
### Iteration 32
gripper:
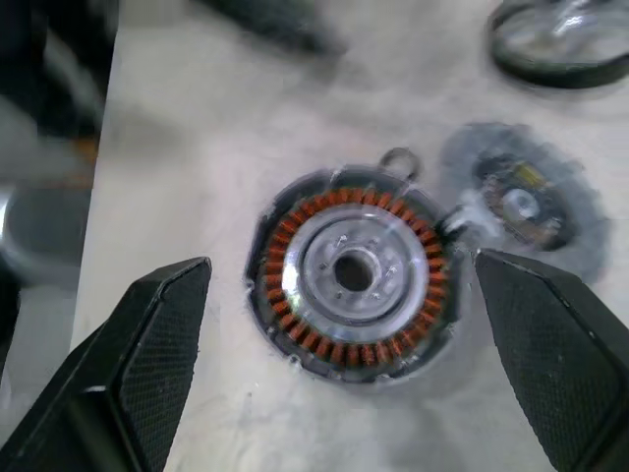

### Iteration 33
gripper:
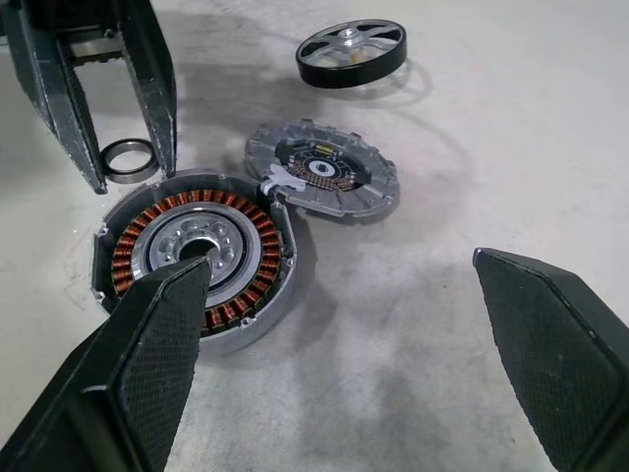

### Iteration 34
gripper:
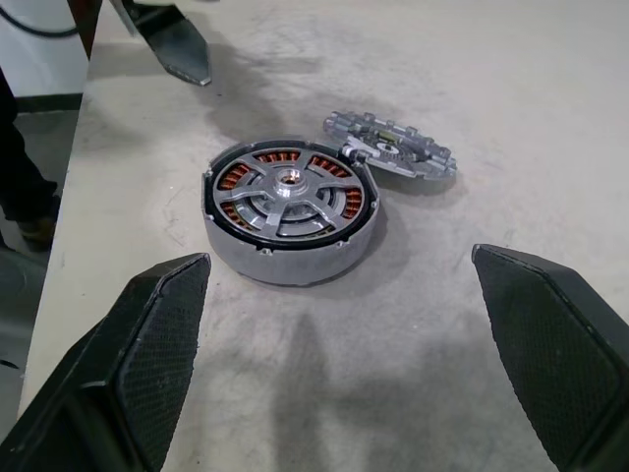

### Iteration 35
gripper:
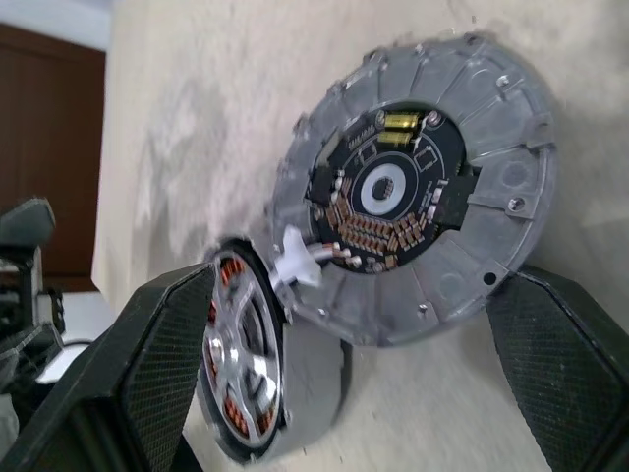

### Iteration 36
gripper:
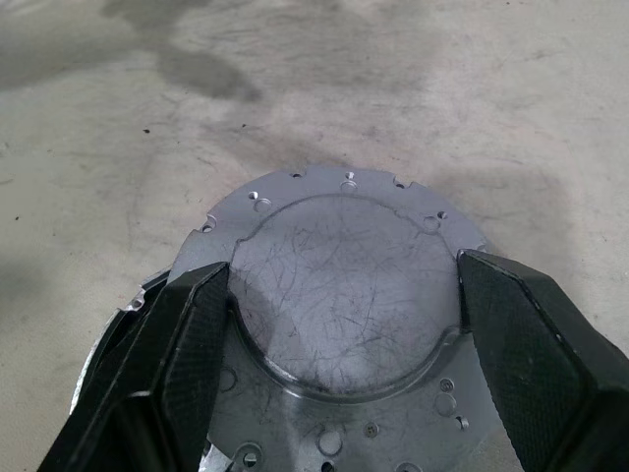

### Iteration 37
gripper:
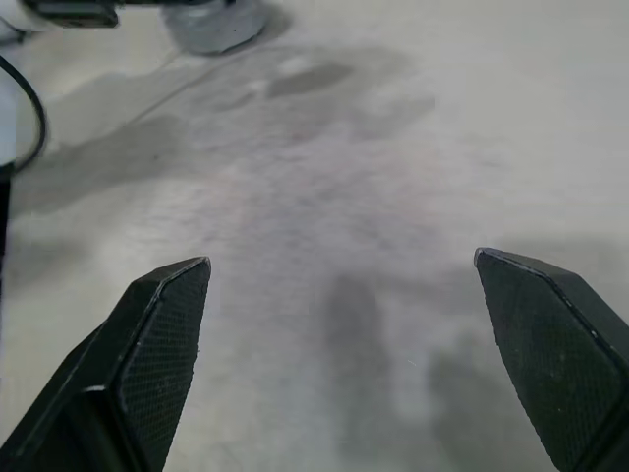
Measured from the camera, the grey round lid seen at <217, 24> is 0.30 metres away.
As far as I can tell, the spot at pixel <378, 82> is 0.26 metres from the camera.
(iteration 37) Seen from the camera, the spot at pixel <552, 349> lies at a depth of 0.07 metres.
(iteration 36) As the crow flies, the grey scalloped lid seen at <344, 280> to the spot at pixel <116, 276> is 0.09 metres.
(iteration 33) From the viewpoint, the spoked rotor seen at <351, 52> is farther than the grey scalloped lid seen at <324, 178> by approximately 0.08 metres.
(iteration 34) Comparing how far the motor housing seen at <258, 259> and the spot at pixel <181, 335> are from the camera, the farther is the motor housing seen at <258, 259>.
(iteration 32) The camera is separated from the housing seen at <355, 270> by 0.17 metres.
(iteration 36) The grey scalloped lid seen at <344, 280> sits 0.10 metres from the camera.
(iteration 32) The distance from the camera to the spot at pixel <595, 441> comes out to 0.06 metres.
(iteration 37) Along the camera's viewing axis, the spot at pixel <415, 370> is 0.15 metres out.
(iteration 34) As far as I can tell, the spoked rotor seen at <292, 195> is 0.21 metres from the camera.
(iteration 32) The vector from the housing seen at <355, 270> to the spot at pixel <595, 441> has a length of 0.12 metres.
